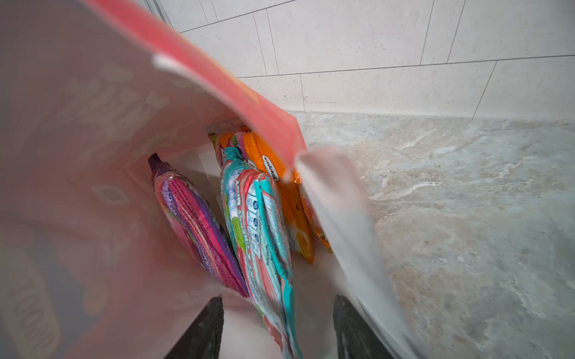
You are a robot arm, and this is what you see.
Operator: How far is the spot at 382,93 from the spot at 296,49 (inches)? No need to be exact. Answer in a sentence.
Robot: In the real scene, the spot at 382,93 and the spot at 296,49 are separated by 8in, point to point.
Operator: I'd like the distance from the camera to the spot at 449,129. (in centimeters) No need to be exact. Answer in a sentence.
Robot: The camera is separated from the spot at 449,129 by 33cm.
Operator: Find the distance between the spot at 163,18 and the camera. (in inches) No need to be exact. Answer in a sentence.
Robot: The range from the camera to the spot at 163,18 is 22in.
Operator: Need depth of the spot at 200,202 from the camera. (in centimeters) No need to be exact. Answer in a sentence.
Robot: From the lens, the spot at 200,202 is about 19cm away.
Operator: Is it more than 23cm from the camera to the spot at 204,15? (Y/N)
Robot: Y
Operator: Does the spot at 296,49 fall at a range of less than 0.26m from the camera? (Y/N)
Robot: N
